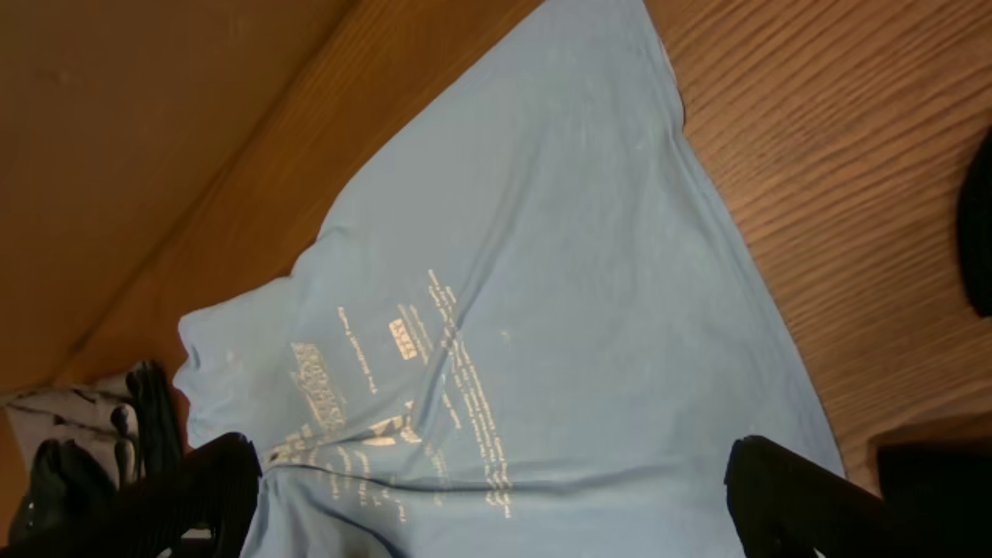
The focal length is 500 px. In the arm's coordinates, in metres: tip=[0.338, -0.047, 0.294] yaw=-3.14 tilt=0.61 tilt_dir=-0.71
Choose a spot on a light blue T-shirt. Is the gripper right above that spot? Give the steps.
Light blue T-shirt: pixel (512, 358)
Going straight down, the gripper lands at: (690, 309)
Gap right in the image ≈ -0.144 m
Gap up in the image ≈ -0.052 m
Image right, in the arm's axes = (cos(yaw), sin(yaw)) = (cos(-3.14), sin(-3.14)) = (-1.000, -0.002)
Image up, in the arm's axes = (-sin(yaw), cos(yaw)) = (0.002, -1.000)
Move = gap right × image right + gap up × image up = -0.144 × (-1.000, -0.002) + (-0.052) × (0.002, -1.000) = (0.144, 0.052) m
New position = tip + move = (0.338, -0.047) + (0.144, 0.052) = (0.482, 0.005) m
Distance to move = √(0.144² + 0.052²) = 0.153 m
Lined up (within 0.02 m)? 0.153 ≥ 0.02, so no
